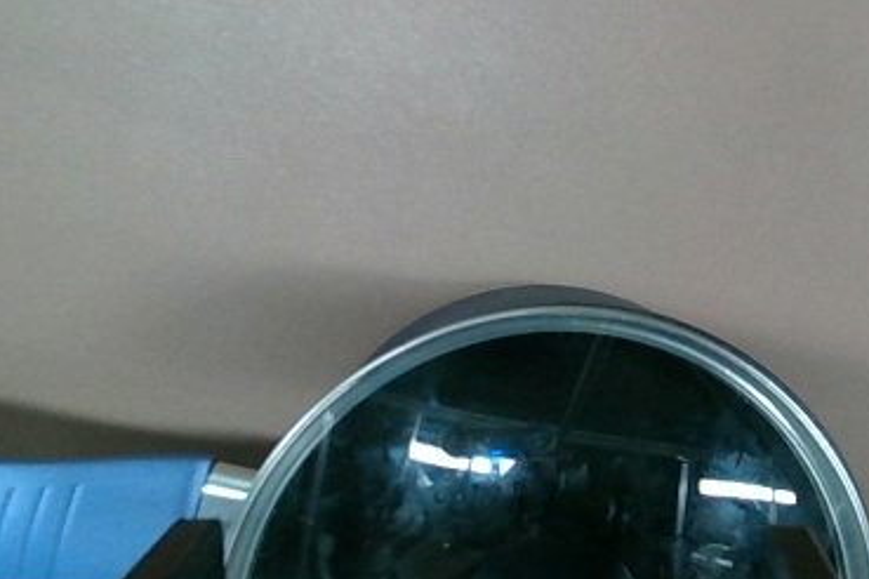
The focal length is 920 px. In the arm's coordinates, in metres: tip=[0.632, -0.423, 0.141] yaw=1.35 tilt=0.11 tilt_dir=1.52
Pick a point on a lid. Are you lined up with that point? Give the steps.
Lid: pixel (547, 528)
Going straight down, the gripper lands at: (487, 446)
Gap right in the image ≈ 0.013 m
Gap up in the image ≈ -0.019 m
Image right, in the arm's axes = (cos(yaw), sin(yaw)) = (cos(1.35), sin(1.35)) = (0.219, 0.976)
Image up, in the arm's axes = (-sin(yaw), cos(yaw)) = (-0.976, 0.219)
Move = gap right × image right + gap up × image up = 0.013 × (0.219, 0.976) + (-0.019) × (-0.976, 0.219) = (0.021, 0.009) m
Goal = tip + move = (0.632, -0.423) + (0.021, 0.009) = (0.653, -0.414) m
Length of the move = √(0.021² + 0.009²) = 0.023 m
Lined up (within 0.02 m)? 0.023 ≥ 0.02, so no
